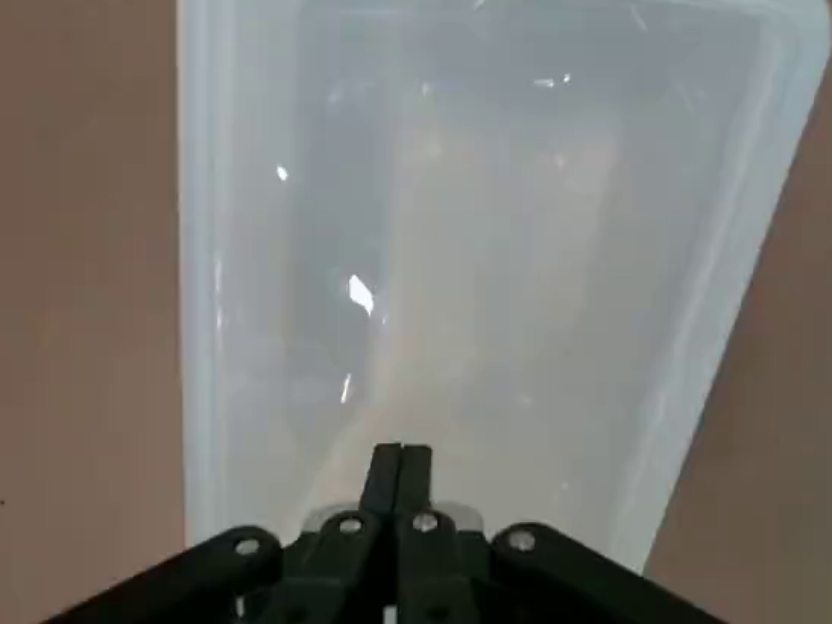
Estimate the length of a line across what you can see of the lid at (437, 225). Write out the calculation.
True size ≈ 23.8 cm
Opposite edges: (180, 210), (759, 244)
Size in pixels = √((759 − 180)² + (244 − 210)²) = 580 px
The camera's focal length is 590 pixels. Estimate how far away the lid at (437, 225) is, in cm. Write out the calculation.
Distance from the camera = focal length × true size / size in pixels = 590 × 23.8 / 580 = 24.2 cm
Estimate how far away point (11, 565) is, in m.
0.375
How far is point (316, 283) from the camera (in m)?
0.269
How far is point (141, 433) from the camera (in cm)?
33.2
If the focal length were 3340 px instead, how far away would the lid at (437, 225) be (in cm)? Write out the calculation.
Distance from the camera = focal length × true size / size in pixels = 3340 × 23.8 / 580 = 137.1 cm
